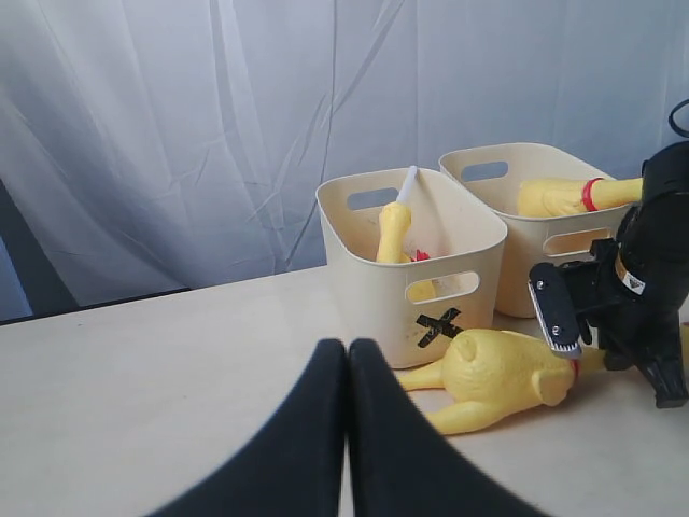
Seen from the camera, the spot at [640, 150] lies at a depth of 100.3 cm.
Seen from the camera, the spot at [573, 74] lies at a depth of 89.8 cm.
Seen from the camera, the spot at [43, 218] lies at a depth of 90.7 cm.
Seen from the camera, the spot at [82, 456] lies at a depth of 50.8 cm.
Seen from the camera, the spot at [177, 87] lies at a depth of 76.9 cm.
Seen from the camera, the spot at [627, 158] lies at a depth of 100.6 cm.
